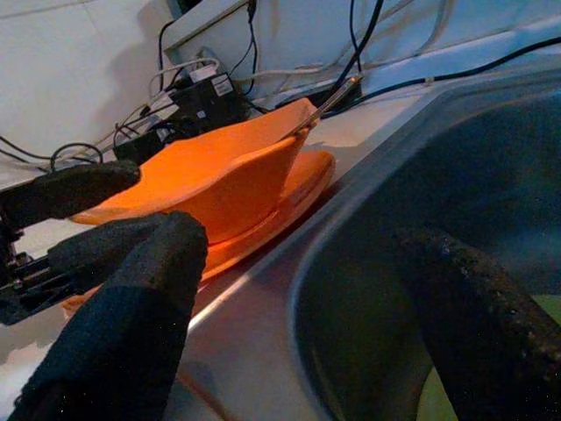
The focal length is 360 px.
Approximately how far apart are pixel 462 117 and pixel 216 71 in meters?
0.498

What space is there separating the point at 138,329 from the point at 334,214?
0.203 meters

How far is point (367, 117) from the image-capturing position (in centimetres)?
43.0

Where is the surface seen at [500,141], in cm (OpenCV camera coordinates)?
(20.4, -6.1, 32.3)

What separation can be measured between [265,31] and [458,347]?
2.047 feet

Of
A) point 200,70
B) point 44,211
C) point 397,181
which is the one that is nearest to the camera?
point 44,211

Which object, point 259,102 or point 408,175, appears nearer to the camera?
point 408,175

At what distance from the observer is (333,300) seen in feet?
0.733

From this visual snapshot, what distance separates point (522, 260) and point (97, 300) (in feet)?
1.306

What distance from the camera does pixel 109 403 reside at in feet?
0.184

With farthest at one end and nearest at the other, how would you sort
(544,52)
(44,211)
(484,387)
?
(544,52) > (44,211) > (484,387)

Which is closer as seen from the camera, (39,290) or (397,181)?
(39,290)

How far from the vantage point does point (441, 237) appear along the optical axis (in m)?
0.087

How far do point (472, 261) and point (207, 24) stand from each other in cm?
74.4

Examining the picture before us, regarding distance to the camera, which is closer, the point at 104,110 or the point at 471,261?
the point at 471,261

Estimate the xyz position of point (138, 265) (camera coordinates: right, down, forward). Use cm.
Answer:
(-2.9, 1.2, 7.1)

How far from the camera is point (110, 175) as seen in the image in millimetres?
220

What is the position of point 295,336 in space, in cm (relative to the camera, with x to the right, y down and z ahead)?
(0.8, 6.3, 17.2)

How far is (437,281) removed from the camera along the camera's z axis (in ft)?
0.266

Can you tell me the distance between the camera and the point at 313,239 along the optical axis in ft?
0.769

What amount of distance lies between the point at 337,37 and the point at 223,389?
494mm

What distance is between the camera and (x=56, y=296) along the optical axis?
0.569 feet

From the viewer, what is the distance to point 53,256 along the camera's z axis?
0.171 metres
